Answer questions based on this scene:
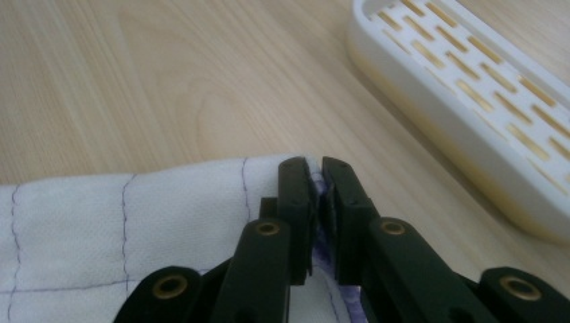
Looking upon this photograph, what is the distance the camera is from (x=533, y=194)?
11.6 centimetres

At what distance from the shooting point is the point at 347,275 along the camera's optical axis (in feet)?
0.253

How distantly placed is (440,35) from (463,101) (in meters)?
0.042

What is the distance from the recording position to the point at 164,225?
117 mm

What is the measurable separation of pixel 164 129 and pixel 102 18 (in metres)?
0.094

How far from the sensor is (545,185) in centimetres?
11.4

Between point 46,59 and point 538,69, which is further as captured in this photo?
point 46,59

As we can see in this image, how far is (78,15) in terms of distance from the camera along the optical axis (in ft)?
0.601

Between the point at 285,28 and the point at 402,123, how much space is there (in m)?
0.089

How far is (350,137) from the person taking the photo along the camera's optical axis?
0.150 metres

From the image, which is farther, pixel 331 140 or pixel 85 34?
pixel 85 34

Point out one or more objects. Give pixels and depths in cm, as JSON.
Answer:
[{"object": "cloth", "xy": [135, 228], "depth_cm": 11.5}]

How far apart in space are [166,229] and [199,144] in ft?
0.160

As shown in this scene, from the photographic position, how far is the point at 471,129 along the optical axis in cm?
12.5

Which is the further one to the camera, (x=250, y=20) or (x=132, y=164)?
(x=250, y=20)

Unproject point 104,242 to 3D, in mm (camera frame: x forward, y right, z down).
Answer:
(111, -69, 31)

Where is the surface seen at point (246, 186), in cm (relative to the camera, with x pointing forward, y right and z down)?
(12.6, -1.6, 1.1)

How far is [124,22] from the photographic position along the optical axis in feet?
0.593
